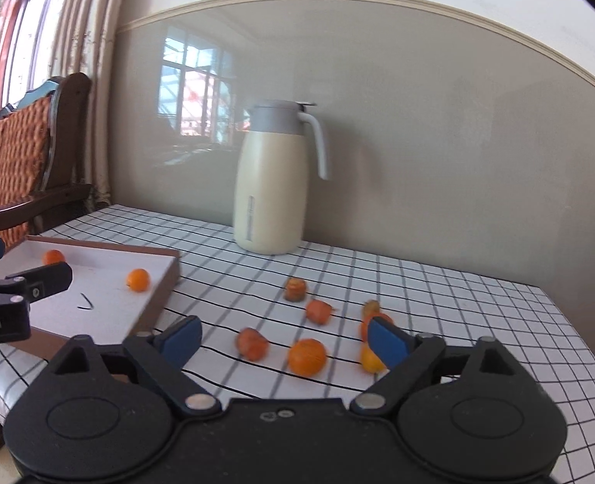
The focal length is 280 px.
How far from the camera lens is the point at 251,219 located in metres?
0.51

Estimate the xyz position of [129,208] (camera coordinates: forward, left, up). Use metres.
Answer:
(0.709, 0.470, 0.099)

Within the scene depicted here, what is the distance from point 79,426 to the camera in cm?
3.6

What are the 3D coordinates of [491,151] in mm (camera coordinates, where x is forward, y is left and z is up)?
(491, -415, 195)

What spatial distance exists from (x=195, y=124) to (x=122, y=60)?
37.8 cm

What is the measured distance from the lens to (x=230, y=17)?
1.729ft

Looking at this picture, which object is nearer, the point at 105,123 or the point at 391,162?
the point at 391,162

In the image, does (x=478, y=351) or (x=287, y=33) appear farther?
(x=287, y=33)

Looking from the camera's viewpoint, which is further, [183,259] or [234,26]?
[234,26]

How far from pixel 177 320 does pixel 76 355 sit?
0.915 feet

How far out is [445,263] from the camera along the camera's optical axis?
1.936 ft

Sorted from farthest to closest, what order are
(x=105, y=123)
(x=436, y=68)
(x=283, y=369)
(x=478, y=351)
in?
(x=105, y=123), (x=436, y=68), (x=283, y=369), (x=478, y=351)

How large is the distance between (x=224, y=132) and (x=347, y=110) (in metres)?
0.28

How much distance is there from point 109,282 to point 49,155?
547 mm

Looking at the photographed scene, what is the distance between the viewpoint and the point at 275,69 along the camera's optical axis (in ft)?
1.81

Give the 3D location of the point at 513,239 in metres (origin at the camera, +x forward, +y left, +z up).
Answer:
(0.529, -0.499, 0.012)

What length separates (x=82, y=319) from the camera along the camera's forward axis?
0.917 feet

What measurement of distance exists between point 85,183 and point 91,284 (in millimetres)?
542

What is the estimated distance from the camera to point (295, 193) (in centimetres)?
50.8

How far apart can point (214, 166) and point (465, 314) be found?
614 mm

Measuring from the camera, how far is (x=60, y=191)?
570 mm

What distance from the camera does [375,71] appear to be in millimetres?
506

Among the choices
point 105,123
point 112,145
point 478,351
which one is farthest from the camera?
point 112,145
